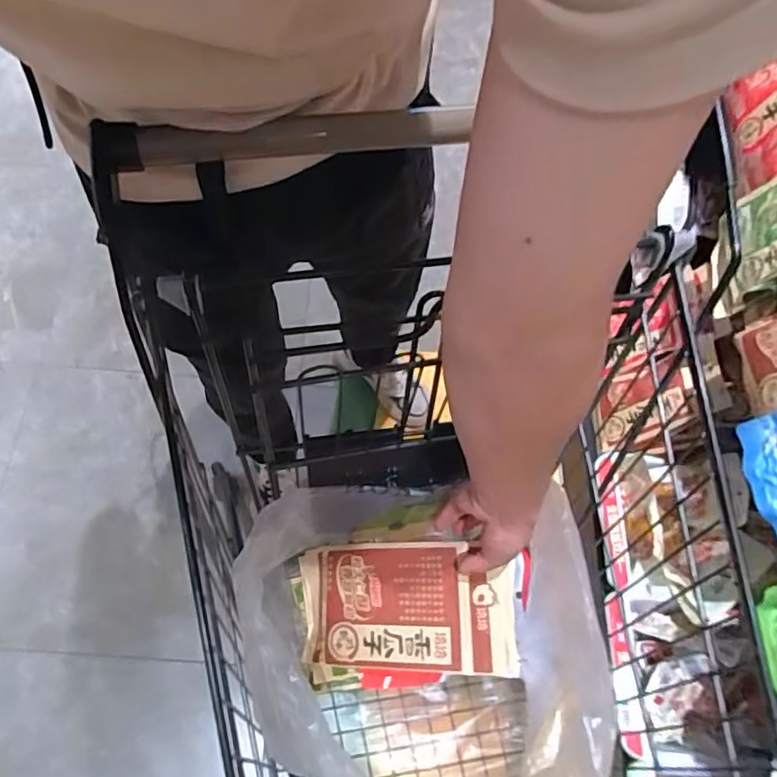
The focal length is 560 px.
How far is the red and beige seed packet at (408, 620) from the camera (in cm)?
60.3
